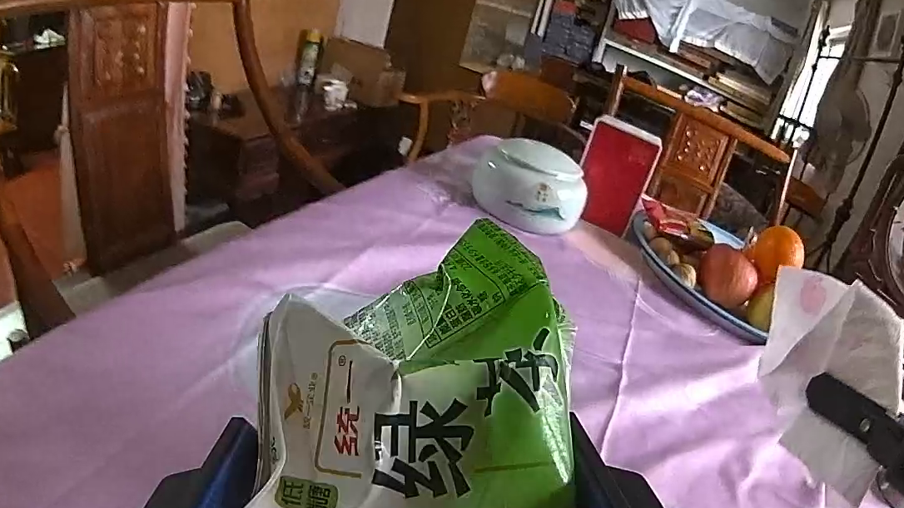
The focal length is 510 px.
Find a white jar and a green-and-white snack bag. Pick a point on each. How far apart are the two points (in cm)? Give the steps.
White jar: pixel (525, 182), depth ≈ 54.9 cm
Green-and-white snack bag: pixel (414, 426), depth ≈ 9.9 cm
Offset across the image ≈ 20.0 cm
Depth offset = 54.9 − 9.9 = 45.0 cm
Total distance = √(offset across the image² + depth offset²) = √(20.0² + 45.0²) = 49.2 cm
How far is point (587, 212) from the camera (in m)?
0.66
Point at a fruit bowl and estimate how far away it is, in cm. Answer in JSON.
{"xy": [715, 313], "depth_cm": 51.2}
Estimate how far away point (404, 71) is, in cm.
235.5
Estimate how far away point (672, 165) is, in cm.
116.6
